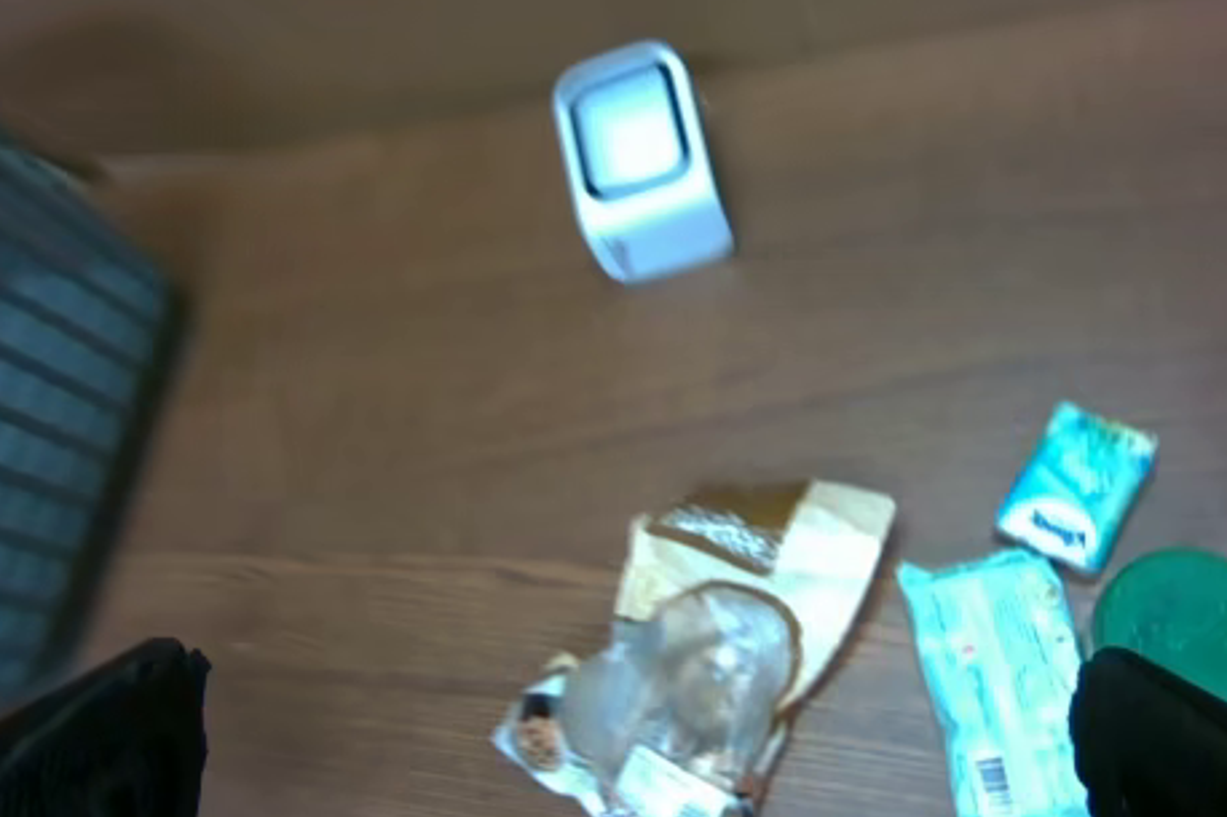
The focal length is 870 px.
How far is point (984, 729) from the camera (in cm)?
39.3
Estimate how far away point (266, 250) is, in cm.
73.9
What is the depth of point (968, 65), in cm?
57.7
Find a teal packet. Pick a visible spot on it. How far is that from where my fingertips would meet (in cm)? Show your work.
Where the fingertips would meet: at (657, 690), depth ≈ 9.5 cm
Teal packet: at (1086, 470), depth ≈ 42.1 cm
Forward = object depth − fingertip depth = 42.1 − 9.5 = 32.6 cm
Right of the fingertips ≈ 20.8 cm
Down from the fingertips ≈ 1.3 cm
Total distance = √(forward² + right² + down²) = √(32.6² + 20.8² + 1.3²) = 38.7 cm
